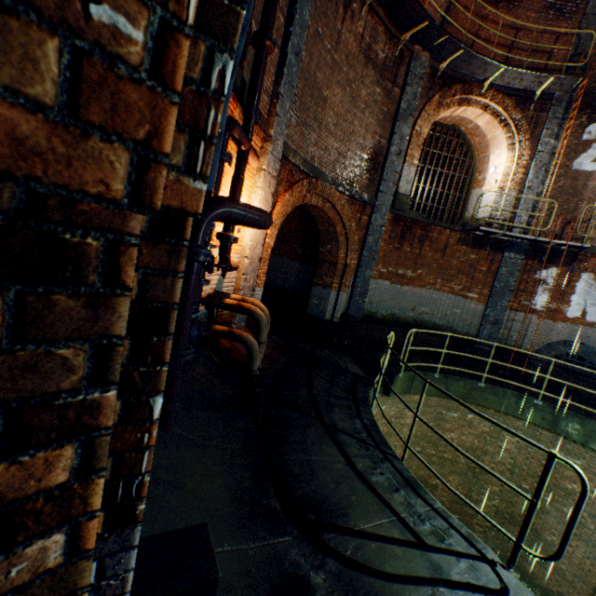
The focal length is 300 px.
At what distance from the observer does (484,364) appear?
10.6m

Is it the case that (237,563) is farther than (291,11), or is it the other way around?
(291,11)

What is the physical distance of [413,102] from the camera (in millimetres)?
10141

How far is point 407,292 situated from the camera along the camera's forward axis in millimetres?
11836

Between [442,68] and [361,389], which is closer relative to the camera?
[361,389]

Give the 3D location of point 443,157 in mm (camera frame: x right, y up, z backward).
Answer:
(7752, 7455, -15852)

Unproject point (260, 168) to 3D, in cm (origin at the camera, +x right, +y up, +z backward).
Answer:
(-80, 276, -634)

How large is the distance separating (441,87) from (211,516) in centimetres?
1363

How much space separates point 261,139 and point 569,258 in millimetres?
11448

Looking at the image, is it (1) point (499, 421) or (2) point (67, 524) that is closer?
(2) point (67, 524)

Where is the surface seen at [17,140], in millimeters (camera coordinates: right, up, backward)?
(-343, 193, -364)

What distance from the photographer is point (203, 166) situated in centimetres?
79

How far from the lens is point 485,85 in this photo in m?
10.5

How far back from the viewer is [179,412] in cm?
355

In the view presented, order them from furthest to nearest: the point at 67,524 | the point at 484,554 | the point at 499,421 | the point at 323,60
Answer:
the point at 499,421 > the point at 323,60 > the point at 484,554 > the point at 67,524

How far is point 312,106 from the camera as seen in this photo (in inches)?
307

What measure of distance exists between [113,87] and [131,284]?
0.99 ft

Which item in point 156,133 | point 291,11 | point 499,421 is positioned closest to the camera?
point 156,133

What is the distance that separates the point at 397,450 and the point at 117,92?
10643 mm

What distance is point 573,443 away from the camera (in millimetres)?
8117

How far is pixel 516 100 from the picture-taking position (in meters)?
10.8

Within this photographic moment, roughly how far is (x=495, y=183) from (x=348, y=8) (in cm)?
785

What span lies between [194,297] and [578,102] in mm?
13623
